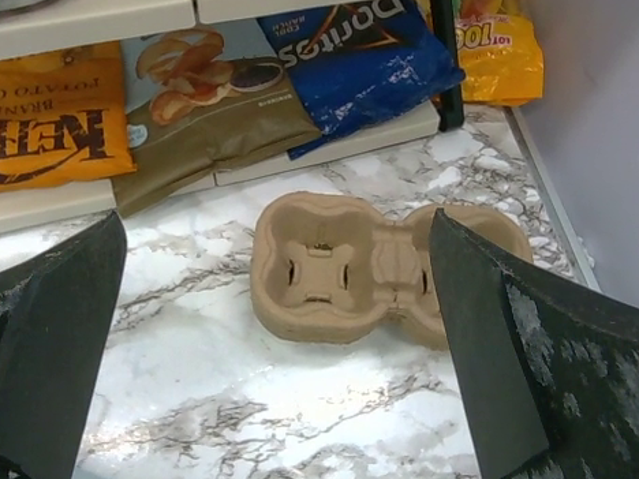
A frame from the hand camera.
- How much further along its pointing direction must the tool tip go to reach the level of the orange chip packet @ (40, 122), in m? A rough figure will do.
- Depth-wise, along the approach, the orange chip packet @ (40, 122) lies in front of the fingers by 0.25 meters.
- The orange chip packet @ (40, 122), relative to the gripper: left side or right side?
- Relative to the end effector, the orange chip packet @ (40, 122) falls on the left.
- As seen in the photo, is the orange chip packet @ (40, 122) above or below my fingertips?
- The orange chip packet @ (40, 122) appears above the fingertips in the photo.
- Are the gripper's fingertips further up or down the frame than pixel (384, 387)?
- The gripper's fingertips are further up in the frame.
